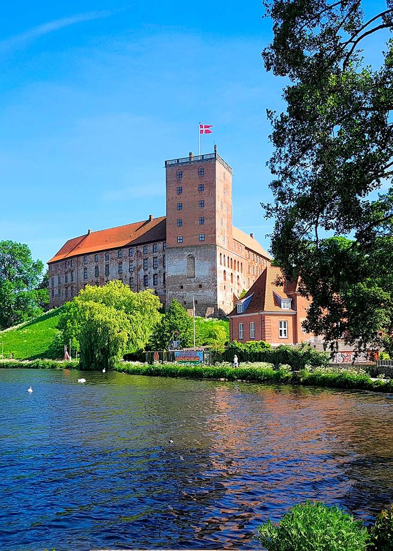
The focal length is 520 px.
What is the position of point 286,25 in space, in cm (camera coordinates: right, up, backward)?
(195, 544, -1133)

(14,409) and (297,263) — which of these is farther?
(14,409)

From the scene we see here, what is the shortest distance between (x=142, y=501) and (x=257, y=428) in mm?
9006

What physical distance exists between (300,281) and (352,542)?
30.2 feet

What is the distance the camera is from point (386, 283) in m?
13.8

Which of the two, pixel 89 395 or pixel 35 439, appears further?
pixel 89 395

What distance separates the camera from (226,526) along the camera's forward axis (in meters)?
9.20

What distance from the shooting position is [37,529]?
9.30 meters

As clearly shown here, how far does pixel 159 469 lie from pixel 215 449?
2.67m

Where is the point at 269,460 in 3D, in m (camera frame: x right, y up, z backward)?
(1.98, -5.00, -14.12)

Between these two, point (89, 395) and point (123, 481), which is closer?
point (123, 481)

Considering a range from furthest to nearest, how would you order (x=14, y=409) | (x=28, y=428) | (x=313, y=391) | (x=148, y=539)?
(x=313, y=391) > (x=14, y=409) > (x=28, y=428) > (x=148, y=539)

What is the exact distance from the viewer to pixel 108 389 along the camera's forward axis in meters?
35.2

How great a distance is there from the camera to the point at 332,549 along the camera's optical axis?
5.30 metres

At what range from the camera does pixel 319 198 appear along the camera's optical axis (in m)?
12.5

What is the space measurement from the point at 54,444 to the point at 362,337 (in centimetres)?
1013

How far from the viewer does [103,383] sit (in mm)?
40188

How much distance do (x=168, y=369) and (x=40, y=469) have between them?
34.8 meters

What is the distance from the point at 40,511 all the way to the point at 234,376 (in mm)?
31712

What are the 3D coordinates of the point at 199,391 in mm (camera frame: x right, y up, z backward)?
(206, -7381, -33219)

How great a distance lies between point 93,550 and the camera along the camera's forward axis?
700cm

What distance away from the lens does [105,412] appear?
23656 millimetres

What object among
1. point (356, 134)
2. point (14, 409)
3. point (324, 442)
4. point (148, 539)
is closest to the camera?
point (148, 539)
